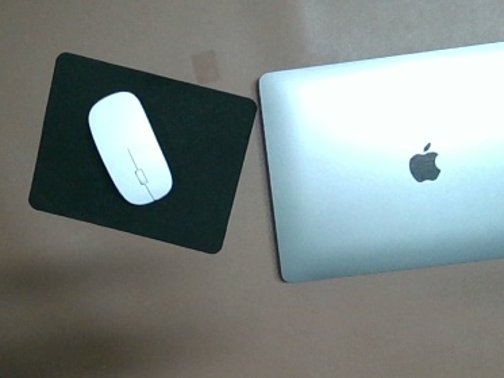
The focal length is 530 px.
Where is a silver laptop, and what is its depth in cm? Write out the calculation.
Position in the image: (426, 158)
Opposite edges: (414, 54), (440, 263)
Apparent size = √((440 - 414)² + (263 - 54)²) = 211 px
Real size ≈ 20.7 cm
Distance = focal length × real size / apparent size = 530 × 20.7 / 211 = 52.0 cm
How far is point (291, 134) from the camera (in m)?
0.513
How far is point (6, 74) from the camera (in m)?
0.522
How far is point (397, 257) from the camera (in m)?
0.530
